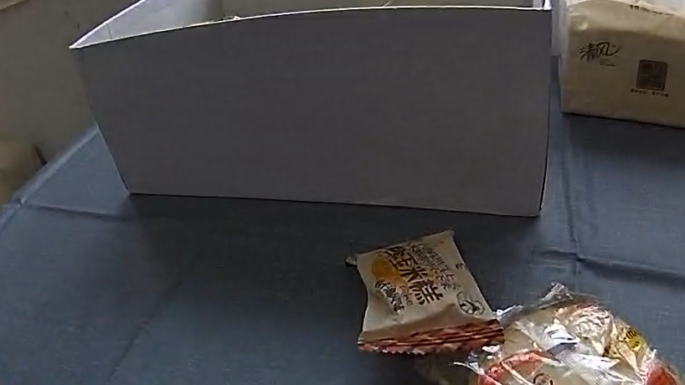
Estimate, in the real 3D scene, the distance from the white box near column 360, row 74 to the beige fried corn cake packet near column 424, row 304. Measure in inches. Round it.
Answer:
About 5 inches
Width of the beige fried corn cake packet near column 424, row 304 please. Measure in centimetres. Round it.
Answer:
About 5 centimetres
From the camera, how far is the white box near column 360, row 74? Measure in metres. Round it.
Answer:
About 0.24 metres
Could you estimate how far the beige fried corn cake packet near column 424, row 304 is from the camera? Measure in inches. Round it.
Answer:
About 8 inches
